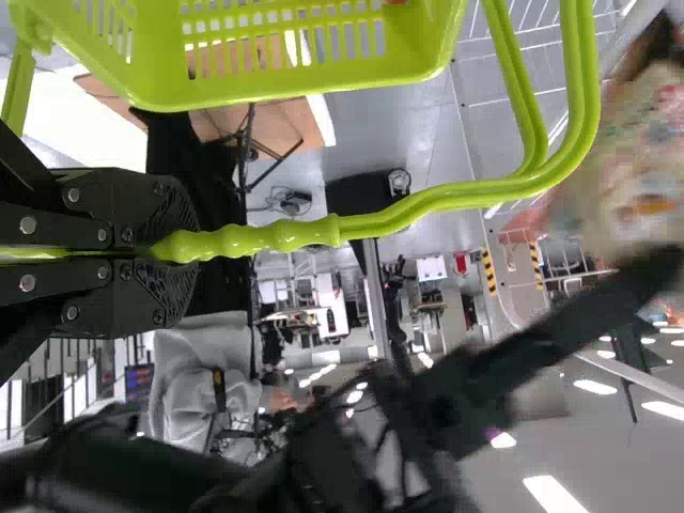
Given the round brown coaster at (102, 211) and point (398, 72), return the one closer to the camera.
Not found.
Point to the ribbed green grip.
(267, 235)
